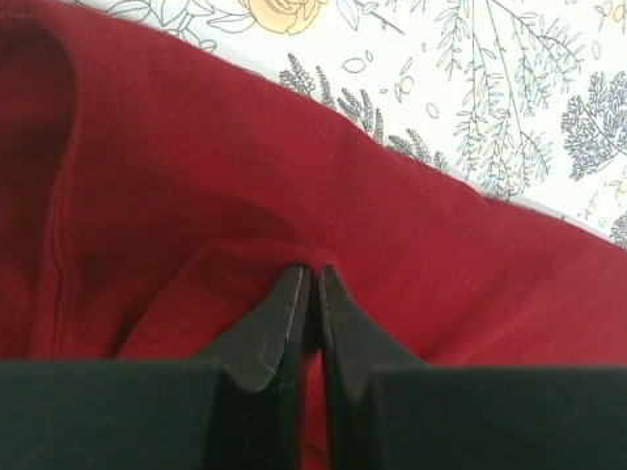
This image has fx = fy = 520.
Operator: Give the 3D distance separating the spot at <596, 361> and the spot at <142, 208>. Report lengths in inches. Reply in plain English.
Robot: Between the spot at <596, 361> and the spot at <142, 208>, the distance is 11.1 inches.
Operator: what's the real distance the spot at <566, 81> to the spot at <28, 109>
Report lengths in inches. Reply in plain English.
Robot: Taking depth into account, the spot at <566, 81> and the spot at <28, 109> are 8.0 inches apart.
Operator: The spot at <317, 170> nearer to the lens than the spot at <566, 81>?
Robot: Yes.
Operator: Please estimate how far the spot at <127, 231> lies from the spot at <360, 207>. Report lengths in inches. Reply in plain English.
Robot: The distance separating the spot at <127, 231> and the spot at <360, 207> is roughly 3.0 inches.
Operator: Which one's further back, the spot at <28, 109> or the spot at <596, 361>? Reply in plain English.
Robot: Of the spot at <28, 109> and the spot at <596, 361>, the more distant from the viewpoint is the spot at <596, 361>.
